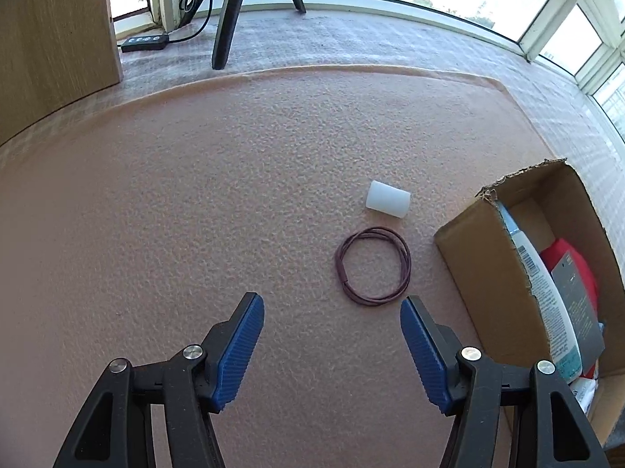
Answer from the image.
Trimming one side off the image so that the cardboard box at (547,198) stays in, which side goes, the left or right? Left
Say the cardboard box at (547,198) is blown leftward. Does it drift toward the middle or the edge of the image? The middle
